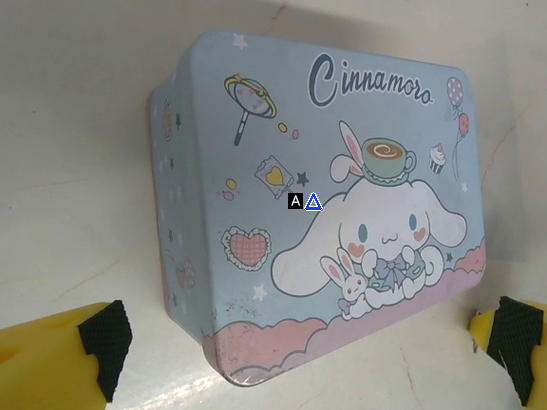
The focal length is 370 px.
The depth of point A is 15 cm.
